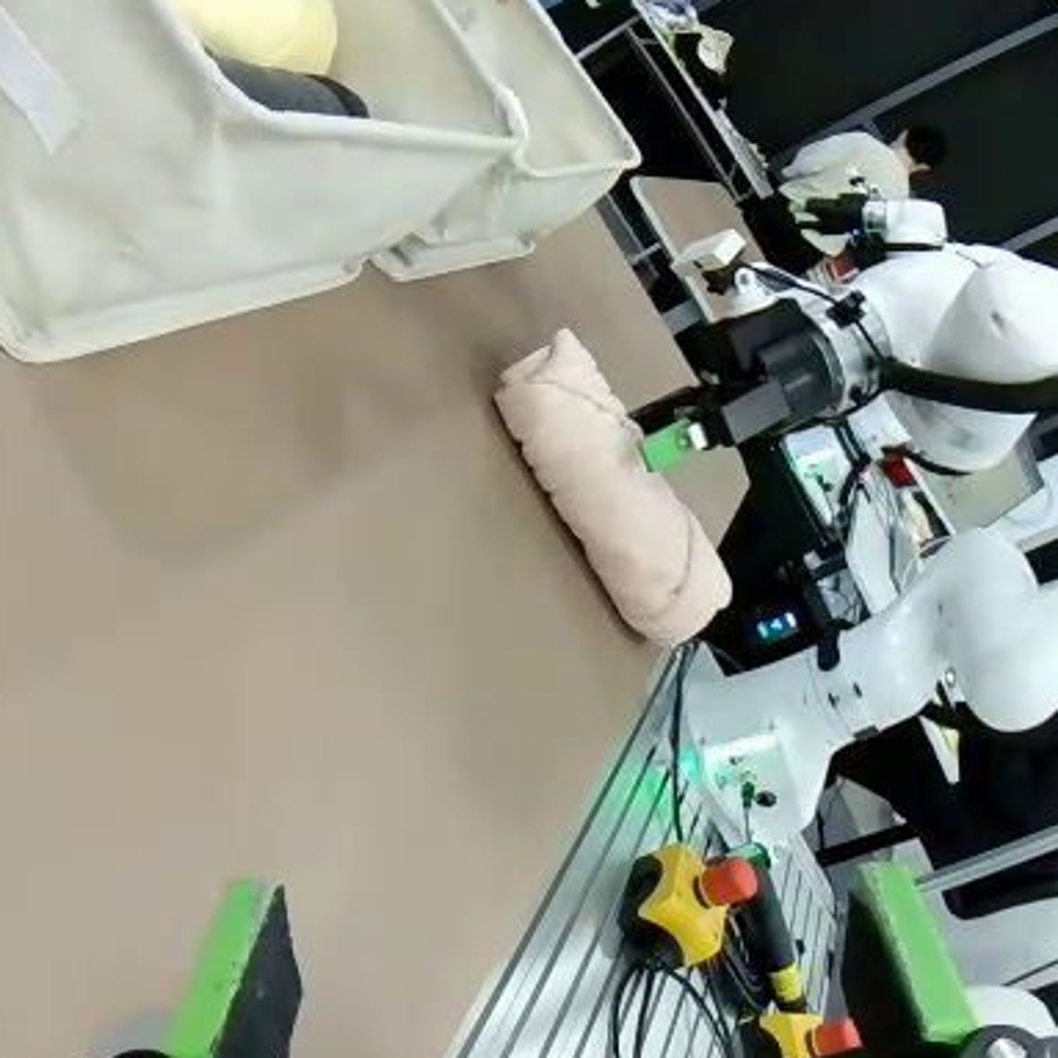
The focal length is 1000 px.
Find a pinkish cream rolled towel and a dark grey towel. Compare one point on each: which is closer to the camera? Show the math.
Pinkish cream rolled towel: pixel (614, 482), depth ≈ 62.6 cm
Dark grey towel: pixel (302, 87), depth ≈ 44.0 cm
Compare the depths: 44.0 < 62.6
Answer: dark grey towel
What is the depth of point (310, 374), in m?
0.49
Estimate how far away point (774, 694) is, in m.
1.01
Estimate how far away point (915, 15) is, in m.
3.54
